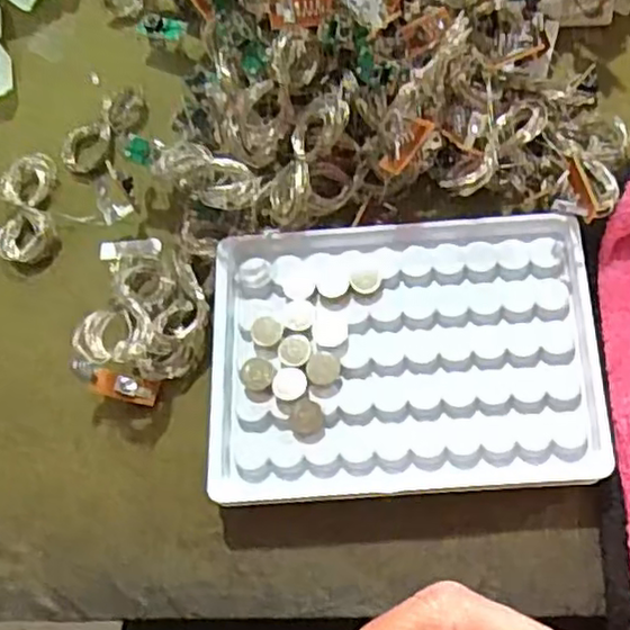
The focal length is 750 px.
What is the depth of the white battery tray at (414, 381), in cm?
25.8
